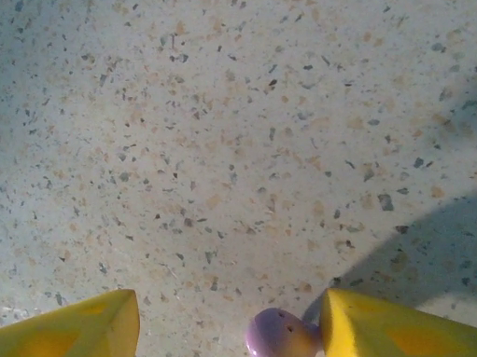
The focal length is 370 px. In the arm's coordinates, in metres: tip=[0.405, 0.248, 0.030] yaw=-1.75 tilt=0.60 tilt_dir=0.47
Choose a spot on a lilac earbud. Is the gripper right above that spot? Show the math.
Lilac earbud: at (283, 343)
Where the gripper would land: (251, 287)
Error right in the image: about 0.013 m
Error up in the image: about -0.009 m
Image right, in the arm's axes = (cos(yaw), sin(yaw)) = (cos(-1.75), sin(-1.75)) = (-0.178, -0.984)
Image up, in the arm's axes = (-sin(yaw), cos(yaw)) = (0.984, -0.178)
Move = error right * image right + error up * image up = 0.013 * (-0.178, -0.984) + (-0.009) * (0.984, -0.178) = (-0.011, -0.011) m
Goal = tip + move = (0.405, 0.248) + (-0.011, -0.011) = (0.394, 0.237) m
Distance to move = sqrt((-0.011)^2 + (-0.011)^2) = 0.016 m
Lined up (within 0.02 m)? 0.016 < 0.02, so yes
